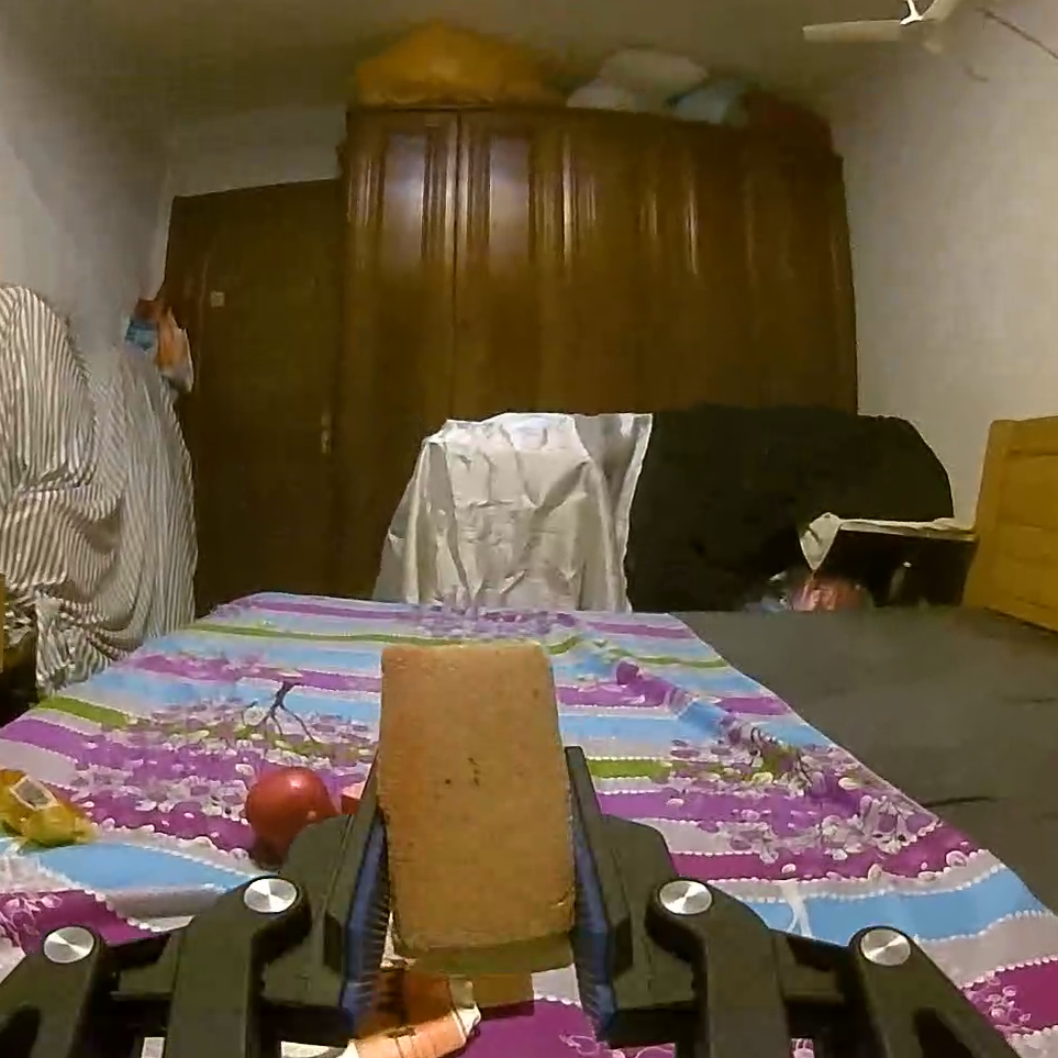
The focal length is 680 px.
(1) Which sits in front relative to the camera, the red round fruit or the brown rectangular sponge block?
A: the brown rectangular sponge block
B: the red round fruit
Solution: A
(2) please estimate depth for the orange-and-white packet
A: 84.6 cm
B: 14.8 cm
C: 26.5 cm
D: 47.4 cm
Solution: C
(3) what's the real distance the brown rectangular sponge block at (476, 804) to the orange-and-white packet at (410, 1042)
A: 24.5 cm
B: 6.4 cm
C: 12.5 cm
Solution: A
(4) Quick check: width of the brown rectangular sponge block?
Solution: 2.8 cm
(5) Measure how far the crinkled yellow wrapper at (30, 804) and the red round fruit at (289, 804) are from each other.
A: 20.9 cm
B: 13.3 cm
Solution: A
